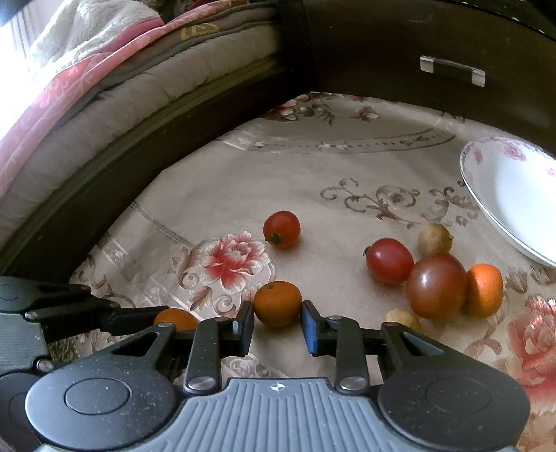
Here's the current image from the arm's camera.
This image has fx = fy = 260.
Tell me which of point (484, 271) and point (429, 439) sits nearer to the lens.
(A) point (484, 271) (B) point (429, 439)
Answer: B
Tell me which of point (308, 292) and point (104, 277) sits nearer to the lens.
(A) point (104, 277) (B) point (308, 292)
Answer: B
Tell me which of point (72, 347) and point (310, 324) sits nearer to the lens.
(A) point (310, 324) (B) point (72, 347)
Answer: A
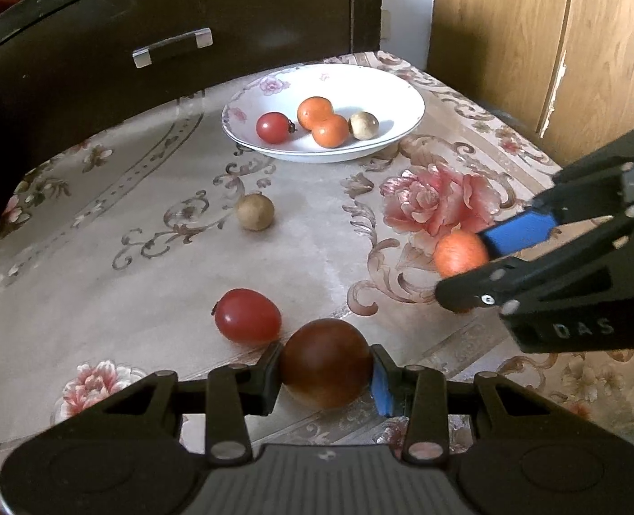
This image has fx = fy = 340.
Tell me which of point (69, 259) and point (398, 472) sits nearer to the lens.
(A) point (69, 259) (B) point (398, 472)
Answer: B
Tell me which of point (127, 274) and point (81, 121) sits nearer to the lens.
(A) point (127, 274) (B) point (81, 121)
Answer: A
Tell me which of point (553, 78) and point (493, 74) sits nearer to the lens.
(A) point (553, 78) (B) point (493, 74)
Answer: A
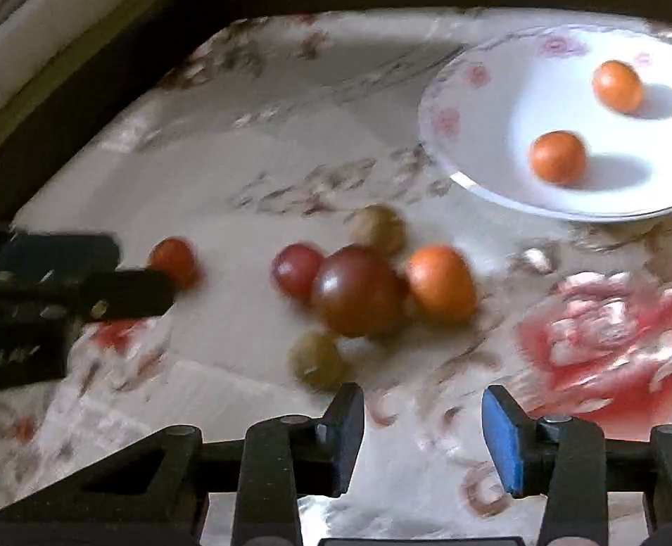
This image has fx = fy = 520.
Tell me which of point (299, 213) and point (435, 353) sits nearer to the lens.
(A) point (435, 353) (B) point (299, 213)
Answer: A
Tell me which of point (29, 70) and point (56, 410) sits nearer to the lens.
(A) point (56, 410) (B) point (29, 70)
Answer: A
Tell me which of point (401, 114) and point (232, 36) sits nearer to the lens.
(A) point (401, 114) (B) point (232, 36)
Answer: A
